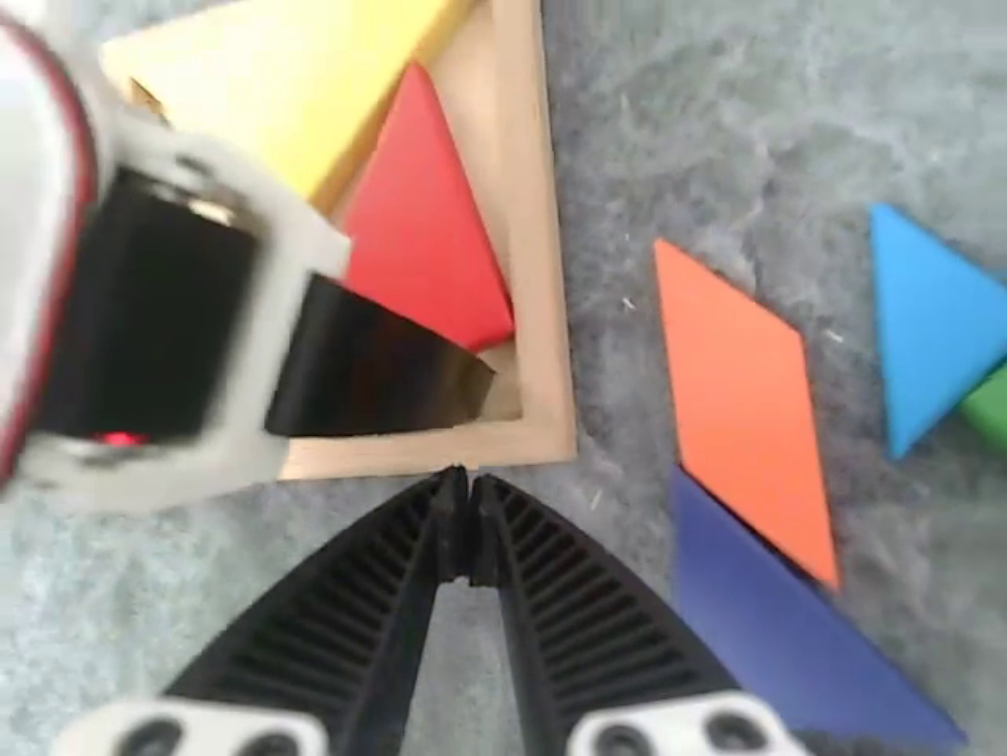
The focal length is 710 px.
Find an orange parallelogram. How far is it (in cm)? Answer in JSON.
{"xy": [741, 410], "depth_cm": 13.9}
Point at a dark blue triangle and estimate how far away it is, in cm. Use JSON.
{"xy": [770, 632], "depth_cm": 13.5}
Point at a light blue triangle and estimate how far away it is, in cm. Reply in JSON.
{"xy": [929, 325], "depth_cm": 13.1}
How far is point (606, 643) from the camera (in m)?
0.09
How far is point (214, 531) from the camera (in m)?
0.18
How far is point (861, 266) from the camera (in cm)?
14.1
